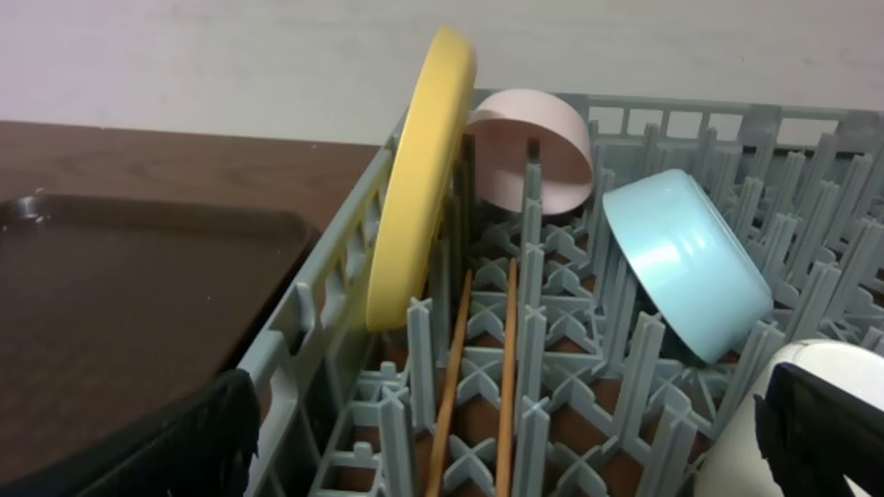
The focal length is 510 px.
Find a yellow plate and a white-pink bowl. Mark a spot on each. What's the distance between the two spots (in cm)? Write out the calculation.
Yellow plate: at (436, 115), depth ≈ 23.5 cm
White-pink bowl: at (521, 115), depth ≈ 36.5 cm
Offset in the image plane ≈ 5.2 cm
Depth offset = 36.5 − 23.5 = 13.0 cm
Total distance = √(offset in the image plane² + depth offset²) = √(5.2² + 13.0²) = 14.0 cm
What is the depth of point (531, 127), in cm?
38.1
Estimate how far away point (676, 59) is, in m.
0.550
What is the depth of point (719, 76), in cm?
55.5
